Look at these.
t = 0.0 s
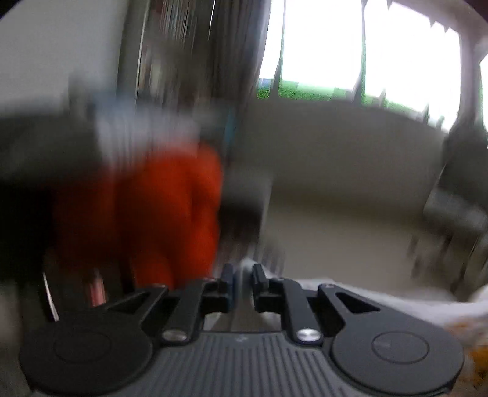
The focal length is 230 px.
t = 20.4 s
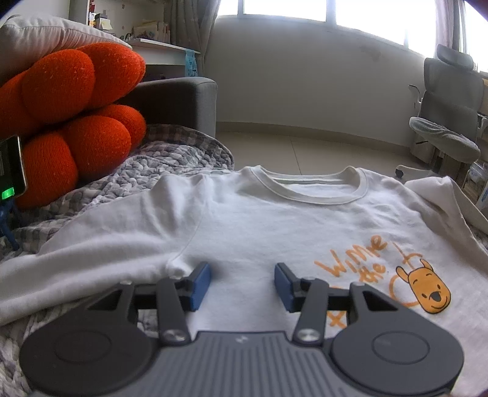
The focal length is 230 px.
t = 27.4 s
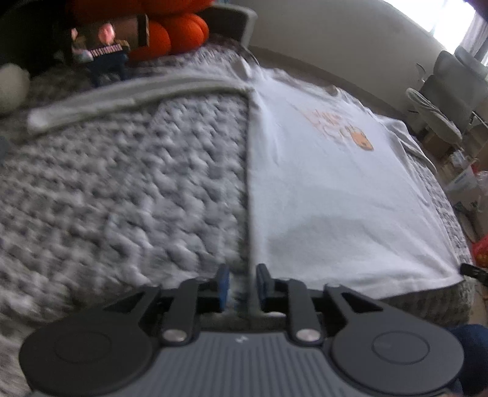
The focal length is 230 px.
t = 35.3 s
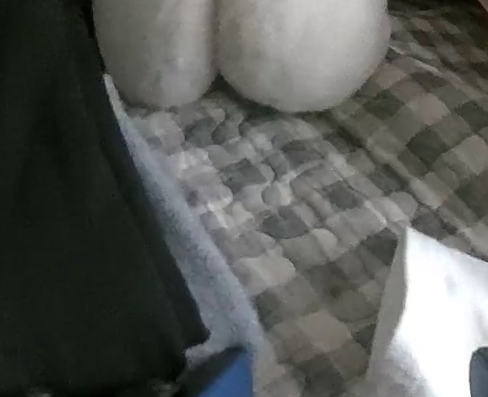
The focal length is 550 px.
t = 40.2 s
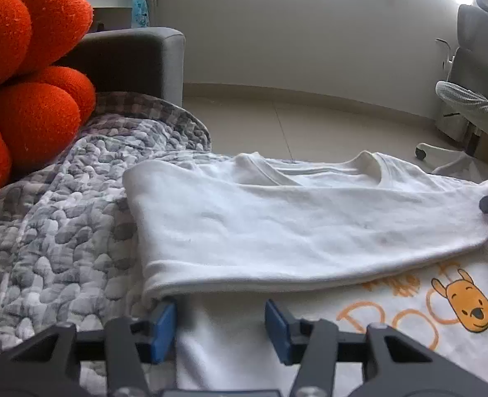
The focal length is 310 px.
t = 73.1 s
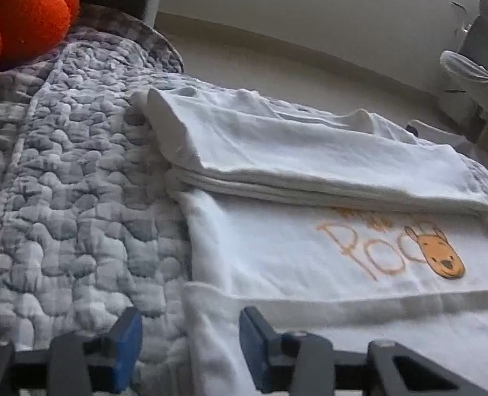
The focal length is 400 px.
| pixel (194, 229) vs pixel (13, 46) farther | Pixel (13, 46) |
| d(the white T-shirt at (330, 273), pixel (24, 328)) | 0.177 metres |
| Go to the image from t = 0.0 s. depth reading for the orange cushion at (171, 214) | 0.348 metres |
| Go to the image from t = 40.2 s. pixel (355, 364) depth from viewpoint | 0.135 metres |
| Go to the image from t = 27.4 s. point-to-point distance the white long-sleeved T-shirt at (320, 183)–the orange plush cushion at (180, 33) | 0.450 metres |
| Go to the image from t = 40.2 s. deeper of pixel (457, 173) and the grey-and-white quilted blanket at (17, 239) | Pixel (457, 173) |
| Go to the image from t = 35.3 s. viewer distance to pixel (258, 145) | 0.272 metres |
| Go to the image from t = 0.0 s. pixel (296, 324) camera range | 0.067 metres |
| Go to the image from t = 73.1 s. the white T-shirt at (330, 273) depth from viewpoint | 0.244 metres |
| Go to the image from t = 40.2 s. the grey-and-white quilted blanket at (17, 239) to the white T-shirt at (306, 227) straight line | 0.212 metres |
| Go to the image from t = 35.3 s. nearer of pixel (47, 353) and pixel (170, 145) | Pixel (47, 353) |
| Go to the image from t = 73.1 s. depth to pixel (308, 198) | 0.293 metres |
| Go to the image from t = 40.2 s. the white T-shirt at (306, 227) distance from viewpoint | 0.211 metres |
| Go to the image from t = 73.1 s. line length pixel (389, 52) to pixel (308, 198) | 2.181 metres |
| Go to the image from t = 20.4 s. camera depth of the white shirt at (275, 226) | 0.203 metres |
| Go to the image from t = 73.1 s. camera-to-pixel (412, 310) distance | 0.234 metres |
